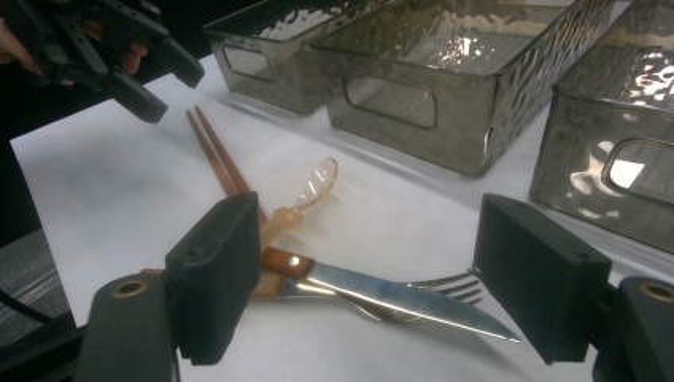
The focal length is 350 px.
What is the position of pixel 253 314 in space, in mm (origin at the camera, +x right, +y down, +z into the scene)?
(-47, 69, 194)

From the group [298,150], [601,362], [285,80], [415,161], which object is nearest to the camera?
[601,362]

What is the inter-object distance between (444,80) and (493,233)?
14.2cm

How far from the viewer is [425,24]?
382 mm

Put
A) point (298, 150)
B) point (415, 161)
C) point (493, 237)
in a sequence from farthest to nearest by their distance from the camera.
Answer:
point (298, 150), point (415, 161), point (493, 237)

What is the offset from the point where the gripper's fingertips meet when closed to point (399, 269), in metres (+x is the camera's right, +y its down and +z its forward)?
(0.028, 0.039, 0.087)

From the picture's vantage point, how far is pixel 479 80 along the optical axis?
0.194 metres

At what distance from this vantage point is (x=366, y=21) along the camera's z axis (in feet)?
1.031

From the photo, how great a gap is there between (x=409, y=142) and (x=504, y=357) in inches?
6.12

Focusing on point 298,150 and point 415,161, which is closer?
point 415,161

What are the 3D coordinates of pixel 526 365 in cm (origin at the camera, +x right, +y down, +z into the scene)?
(8.4, 7.7, 15.2)

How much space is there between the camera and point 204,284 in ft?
0.220

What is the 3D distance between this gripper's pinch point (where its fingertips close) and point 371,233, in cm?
11.4

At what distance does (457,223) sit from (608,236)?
0.080 meters

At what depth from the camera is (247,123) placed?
0.360m

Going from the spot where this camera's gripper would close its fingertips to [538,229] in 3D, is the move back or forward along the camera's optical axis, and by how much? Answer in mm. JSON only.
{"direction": "back", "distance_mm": 35}

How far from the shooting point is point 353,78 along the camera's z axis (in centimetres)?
26.4

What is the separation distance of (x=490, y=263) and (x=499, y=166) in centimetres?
17.7

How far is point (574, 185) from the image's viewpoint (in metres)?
0.188

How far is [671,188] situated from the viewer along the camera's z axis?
15.8 centimetres

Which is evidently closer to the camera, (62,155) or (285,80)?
(285,80)

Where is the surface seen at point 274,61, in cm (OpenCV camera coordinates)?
(-5.8, -12.1, 32.3)

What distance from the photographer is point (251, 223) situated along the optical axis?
0.300ft

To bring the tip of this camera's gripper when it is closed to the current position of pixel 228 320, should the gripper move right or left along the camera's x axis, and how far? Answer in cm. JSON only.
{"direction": "left", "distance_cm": 3.3}

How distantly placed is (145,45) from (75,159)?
0.540 ft

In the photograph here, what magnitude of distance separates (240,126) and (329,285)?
0.230m

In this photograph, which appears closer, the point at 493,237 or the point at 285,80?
the point at 493,237
